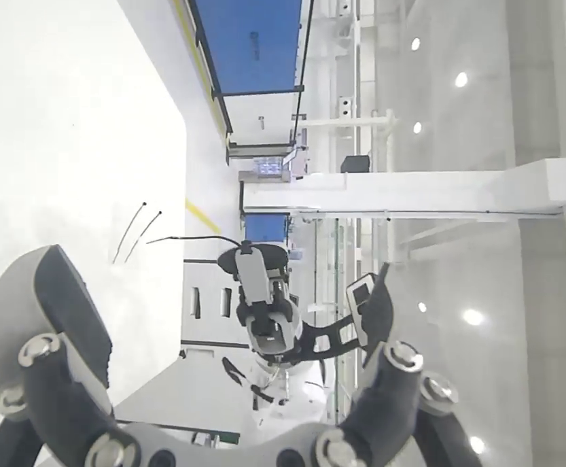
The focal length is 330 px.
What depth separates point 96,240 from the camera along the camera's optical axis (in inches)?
14.60

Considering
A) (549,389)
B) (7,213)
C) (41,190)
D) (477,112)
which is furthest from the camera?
(477,112)

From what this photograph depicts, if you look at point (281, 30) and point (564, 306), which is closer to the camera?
point (281, 30)

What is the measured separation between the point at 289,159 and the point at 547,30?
2983 mm

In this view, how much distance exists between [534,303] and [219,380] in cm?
372.6

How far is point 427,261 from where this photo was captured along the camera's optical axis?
5160mm

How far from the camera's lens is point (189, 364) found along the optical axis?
115.6 centimetres

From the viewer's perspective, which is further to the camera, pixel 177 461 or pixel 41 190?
pixel 41 190

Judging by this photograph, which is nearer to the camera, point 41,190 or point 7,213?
point 7,213

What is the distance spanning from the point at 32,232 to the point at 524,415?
4494mm

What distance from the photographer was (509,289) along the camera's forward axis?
3.811 metres

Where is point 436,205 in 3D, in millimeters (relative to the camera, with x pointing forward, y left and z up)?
(3797, -1665, 303)

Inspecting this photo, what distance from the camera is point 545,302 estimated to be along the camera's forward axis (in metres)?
3.511

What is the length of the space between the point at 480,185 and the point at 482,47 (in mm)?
1892

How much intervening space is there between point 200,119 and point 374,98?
3.995m

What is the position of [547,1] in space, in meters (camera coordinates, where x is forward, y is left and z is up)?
(3.723, -2.724, 2.434)

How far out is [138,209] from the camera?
1.652 ft

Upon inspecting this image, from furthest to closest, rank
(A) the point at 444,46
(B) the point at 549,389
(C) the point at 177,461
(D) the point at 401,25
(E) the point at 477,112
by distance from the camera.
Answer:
(D) the point at 401,25 > (A) the point at 444,46 > (E) the point at 477,112 > (B) the point at 549,389 > (C) the point at 177,461

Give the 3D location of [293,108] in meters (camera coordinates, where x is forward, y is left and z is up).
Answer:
(3.536, -0.100, 1.383)

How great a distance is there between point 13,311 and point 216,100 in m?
3.661

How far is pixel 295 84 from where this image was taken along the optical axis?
321.1cm

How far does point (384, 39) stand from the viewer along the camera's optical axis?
19.601 ft

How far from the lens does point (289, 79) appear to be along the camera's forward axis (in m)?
3.132
